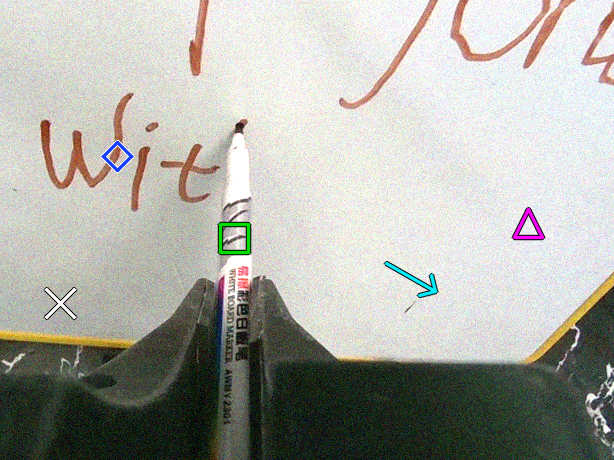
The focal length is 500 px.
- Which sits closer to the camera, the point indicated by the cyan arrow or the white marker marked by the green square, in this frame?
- The white marker marked by the green square
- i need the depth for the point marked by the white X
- 9.5 in
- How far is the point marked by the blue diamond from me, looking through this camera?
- 7.4 in
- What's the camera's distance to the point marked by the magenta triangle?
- 9.5 in
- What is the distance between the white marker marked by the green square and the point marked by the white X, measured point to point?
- 5.5 in
